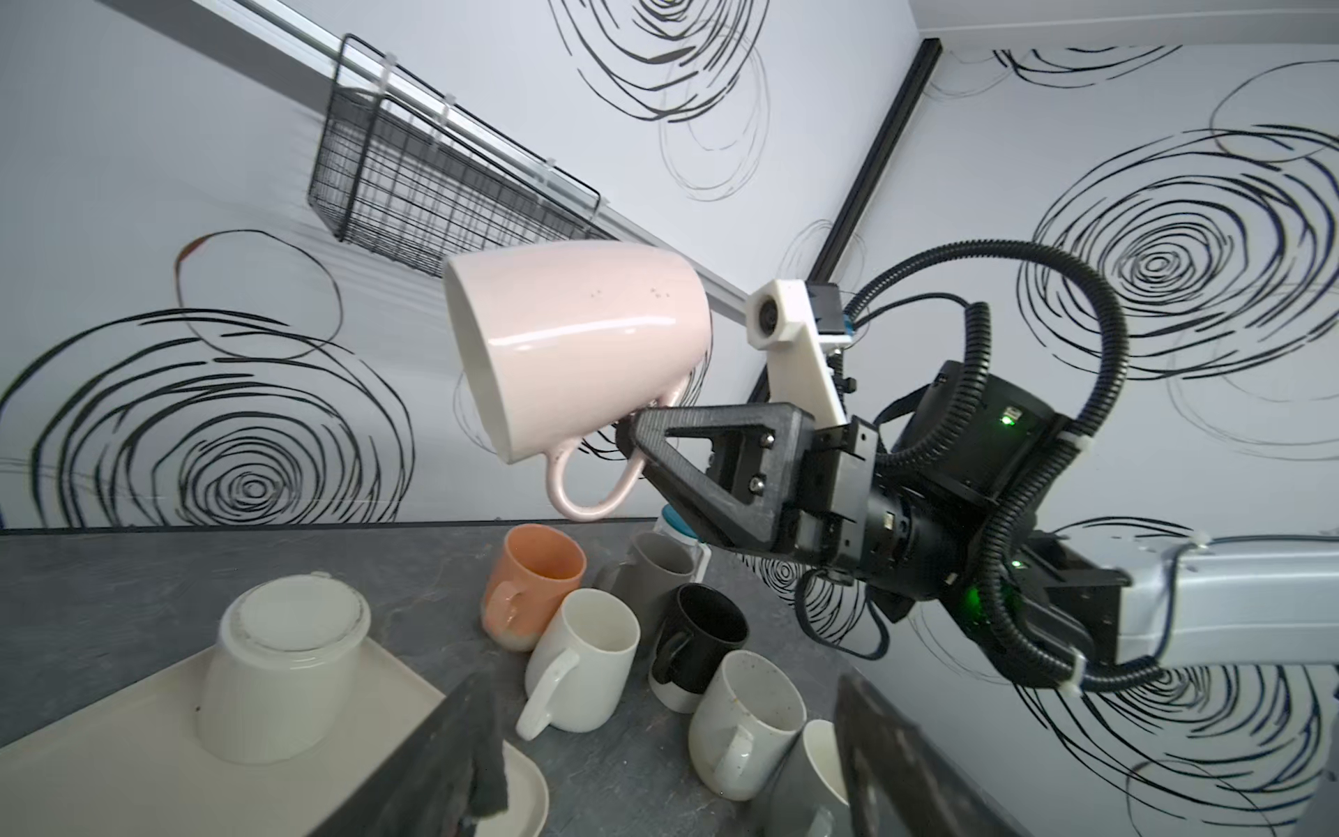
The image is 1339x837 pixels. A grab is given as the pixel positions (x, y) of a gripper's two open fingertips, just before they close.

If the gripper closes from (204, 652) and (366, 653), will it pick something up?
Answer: Yes

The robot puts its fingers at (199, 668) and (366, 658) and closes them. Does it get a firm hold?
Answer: Yes

